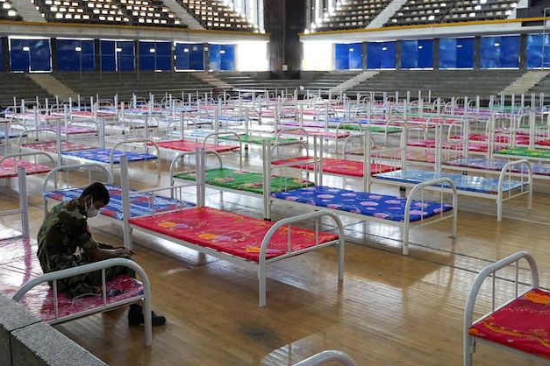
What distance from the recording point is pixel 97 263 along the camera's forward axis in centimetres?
370

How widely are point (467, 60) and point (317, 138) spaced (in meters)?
16.5

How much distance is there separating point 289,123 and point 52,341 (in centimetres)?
1403

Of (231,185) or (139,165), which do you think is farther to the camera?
(139,165)

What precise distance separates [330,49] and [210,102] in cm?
1171

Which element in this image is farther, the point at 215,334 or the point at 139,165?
the point at 139,165

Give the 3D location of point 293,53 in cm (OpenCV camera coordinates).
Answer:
(95, -666, 3245)

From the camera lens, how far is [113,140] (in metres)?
13.9

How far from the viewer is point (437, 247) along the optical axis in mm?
6309

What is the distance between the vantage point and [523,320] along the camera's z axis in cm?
357

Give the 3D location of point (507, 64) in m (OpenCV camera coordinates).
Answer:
(9.92, -5.08, 27.21)

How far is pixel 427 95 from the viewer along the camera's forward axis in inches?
1040

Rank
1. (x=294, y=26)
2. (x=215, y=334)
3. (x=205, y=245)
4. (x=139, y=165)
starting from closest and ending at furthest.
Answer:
(x=215, y=334) → (x=205, y=245) → (x=139, y=165) → (x=294, y=26)

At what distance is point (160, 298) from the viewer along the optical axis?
492cm

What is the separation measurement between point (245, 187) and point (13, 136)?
7986 millimetres

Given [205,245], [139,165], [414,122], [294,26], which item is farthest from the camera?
[294,26]

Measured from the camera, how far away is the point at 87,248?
13.6 ft

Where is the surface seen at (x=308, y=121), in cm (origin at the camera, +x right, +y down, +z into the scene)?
(88, -164, 1673)

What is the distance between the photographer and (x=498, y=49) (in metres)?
27.3

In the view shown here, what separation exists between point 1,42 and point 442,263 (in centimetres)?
2461

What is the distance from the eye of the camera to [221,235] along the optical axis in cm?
537

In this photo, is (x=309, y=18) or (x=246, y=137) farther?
(x=309, y=18)

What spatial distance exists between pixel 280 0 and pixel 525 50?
12.0 metres
